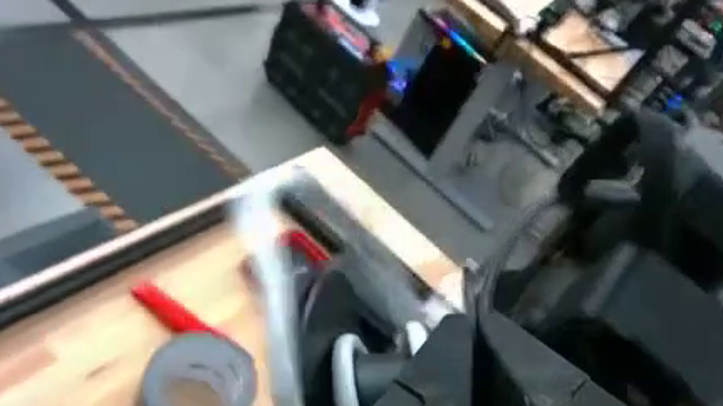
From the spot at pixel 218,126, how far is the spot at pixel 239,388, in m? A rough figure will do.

About 1.77 m.

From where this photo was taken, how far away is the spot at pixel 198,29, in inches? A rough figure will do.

The depth is 104 in.

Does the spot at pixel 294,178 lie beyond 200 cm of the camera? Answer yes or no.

no

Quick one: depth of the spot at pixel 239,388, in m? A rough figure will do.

That's 0.53 m.

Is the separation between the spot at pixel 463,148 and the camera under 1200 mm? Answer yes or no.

no

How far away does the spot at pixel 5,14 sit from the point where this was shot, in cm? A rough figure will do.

About 213 cm.

